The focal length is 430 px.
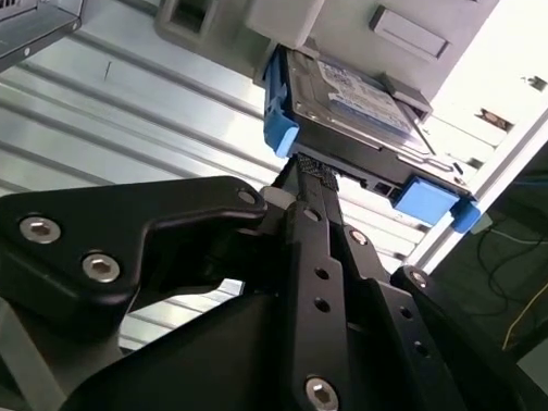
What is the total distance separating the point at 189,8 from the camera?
0.29 m

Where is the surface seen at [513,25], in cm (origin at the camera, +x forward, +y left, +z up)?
(31.9, -18.0, 13.5)

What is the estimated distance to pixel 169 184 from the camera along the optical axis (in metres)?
0.10

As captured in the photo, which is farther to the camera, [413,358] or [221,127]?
[221,127]

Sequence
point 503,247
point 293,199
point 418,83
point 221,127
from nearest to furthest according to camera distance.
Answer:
point 293,199 → point 418,83 → point 221,127 → point 503,247

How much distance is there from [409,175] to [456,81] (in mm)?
177

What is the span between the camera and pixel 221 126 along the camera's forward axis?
363 mm

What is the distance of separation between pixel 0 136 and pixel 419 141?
0.34 meters

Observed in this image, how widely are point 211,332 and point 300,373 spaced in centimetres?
1.9

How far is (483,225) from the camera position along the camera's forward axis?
1.41m

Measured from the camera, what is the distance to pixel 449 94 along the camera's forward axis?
1.144 feet

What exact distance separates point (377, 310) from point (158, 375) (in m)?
0.05

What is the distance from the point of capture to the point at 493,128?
366mm

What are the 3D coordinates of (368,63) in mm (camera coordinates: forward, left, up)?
(323, -71, 107)

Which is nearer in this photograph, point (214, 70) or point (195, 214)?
point (195, 214)

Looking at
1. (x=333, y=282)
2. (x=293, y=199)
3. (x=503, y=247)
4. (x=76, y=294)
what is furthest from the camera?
(x=503, y=247)

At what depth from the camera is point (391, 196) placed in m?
0.22

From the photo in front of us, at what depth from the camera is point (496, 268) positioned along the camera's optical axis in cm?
151.3

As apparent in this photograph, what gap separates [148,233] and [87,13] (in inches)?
11.50

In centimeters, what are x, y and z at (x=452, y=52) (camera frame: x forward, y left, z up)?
(31.8, -13.3, 11.4)

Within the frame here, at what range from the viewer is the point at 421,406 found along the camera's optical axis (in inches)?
2.74

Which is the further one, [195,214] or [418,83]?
[418,83]
